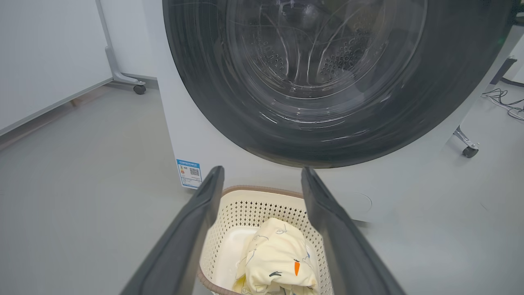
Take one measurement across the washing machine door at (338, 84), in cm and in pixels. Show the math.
Actual size ~ 43.9 cm
Opposite edges: (184, 84), (477, 84)
Size in the image = 477 - 184 = 293 px
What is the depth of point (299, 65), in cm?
36.9
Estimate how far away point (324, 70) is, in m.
0.367
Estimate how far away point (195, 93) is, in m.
0.357
